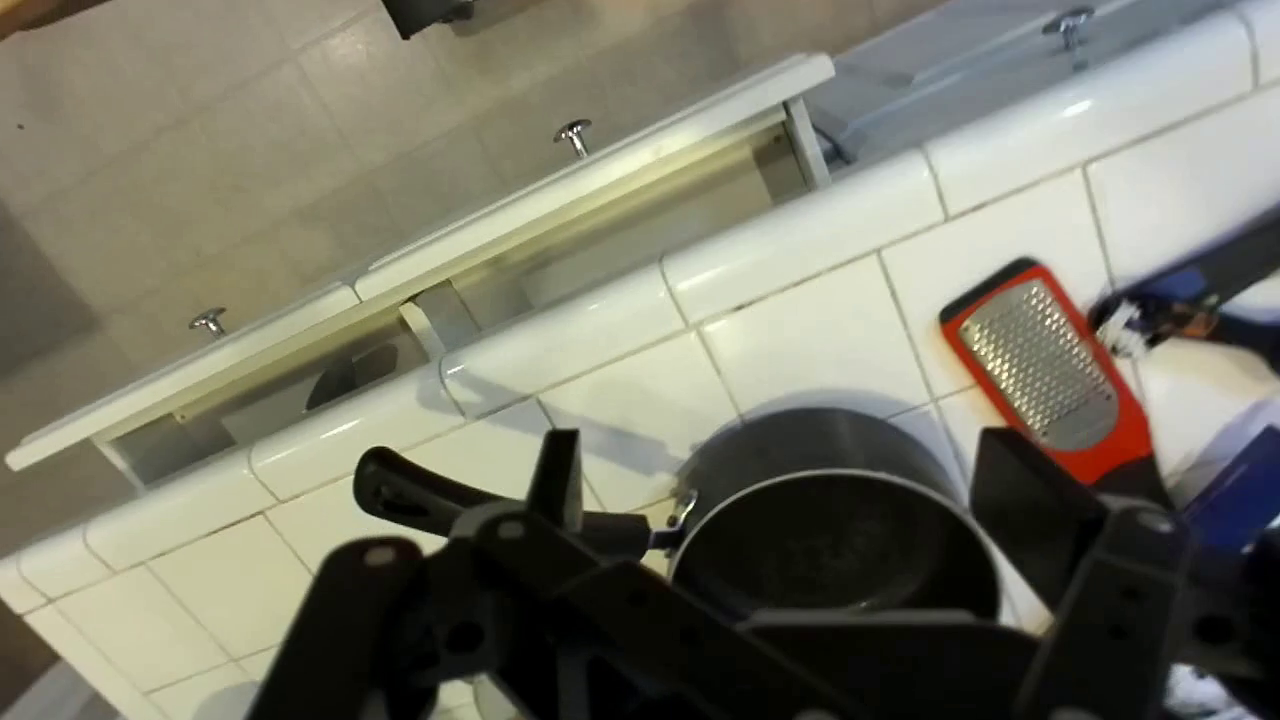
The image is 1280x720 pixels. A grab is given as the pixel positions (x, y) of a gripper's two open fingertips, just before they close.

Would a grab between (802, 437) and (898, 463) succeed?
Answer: No

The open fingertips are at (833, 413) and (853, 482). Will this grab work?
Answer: Yes

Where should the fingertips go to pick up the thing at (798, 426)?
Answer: [[775, 409], [822, 483]]

